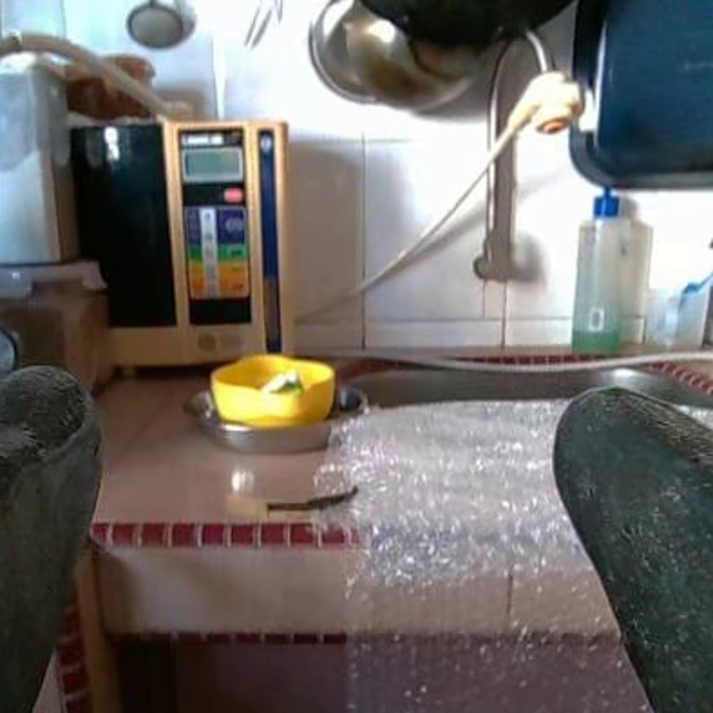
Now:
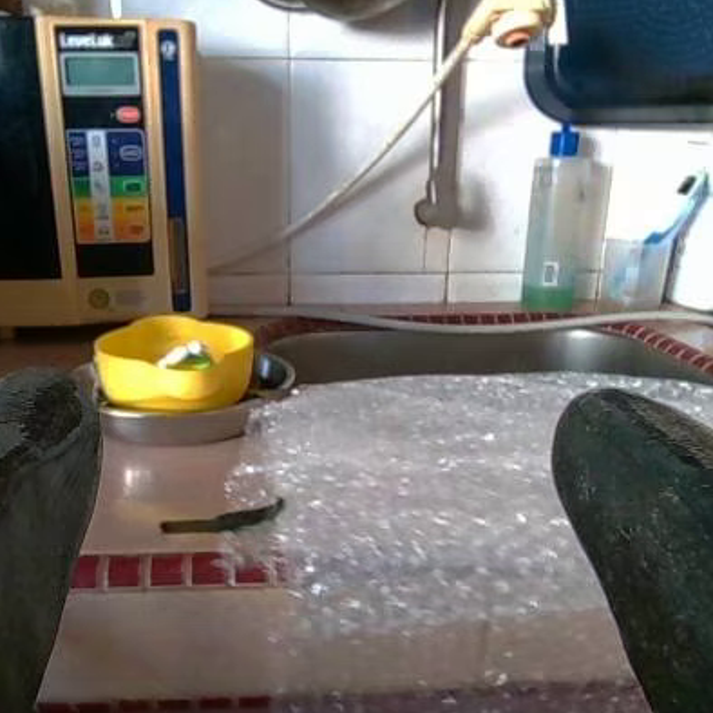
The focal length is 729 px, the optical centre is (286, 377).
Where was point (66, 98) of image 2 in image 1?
[185, 184]
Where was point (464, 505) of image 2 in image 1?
[493, 493]
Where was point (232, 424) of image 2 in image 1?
[318, 437]
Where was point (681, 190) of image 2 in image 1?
[712, 245]
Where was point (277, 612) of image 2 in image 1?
[352, 566]
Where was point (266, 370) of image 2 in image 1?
[344, 398]
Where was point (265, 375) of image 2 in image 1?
[343, 402]
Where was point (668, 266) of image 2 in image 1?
[708, 312]
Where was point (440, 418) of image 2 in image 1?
[480, 432]
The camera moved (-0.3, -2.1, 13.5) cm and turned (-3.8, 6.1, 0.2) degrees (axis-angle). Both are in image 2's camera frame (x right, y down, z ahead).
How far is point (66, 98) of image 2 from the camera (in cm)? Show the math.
Same point in image 1: (185, 184)
Lens distortion: small
Without the rotation = (185, 184) rotated by (3.8, -6.1, -0.2) degrees = (101, 127)
Shift in x = 101 - 66 = 35 px
Pixels from centre = 101 - 286 = -185 px
Depth = (focal length * move right - pixels from centre * move ahead) / shift = (729 * (-0.3) - (-185) * 13.5) / 35 = (-218.7 - (-2497.5)) / 35 = 2278.8 / 35 = 65.1 cm
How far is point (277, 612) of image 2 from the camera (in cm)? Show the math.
Same point in image 1: (352, 566)
Lens distortion: small
Without the rotation = (352, 566) rotated by (3.8, -6.1, -0.2) degrees = (274, 514)
Shift in y = 514 - 612 = -98 px
Pixels from centre = 514 - 377 = 137 px
Depth = (focal length * move down - pixels from centre * move ahead) / shift = (729 * (-2.1) - 137 * 13.5) / (-98) = (-1530.9 - 1849.5) / (-98) = -3380.4 / (-98) = 34.5 cm
